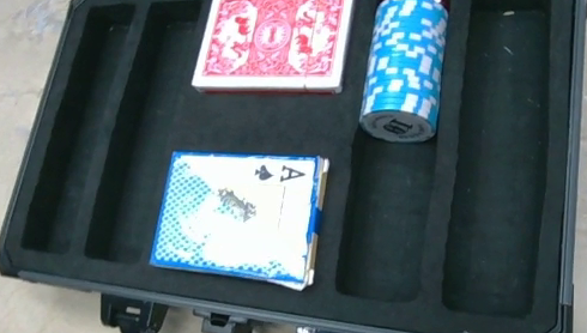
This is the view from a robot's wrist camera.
So which is further, the surface at column 533, row 126 or the surface at column 119, row 254? surface at column 119, row 254
I'm checking: the surface at column 365, row 301 further than 36 centimetres from the camera? no
camera to the surface at column 213, row 86 longer than camera to the surface at column 564, row 122? yes
Depth reading at the surface at column 526, row 28 (centimetres)? No need to be exact. Digits only. 29
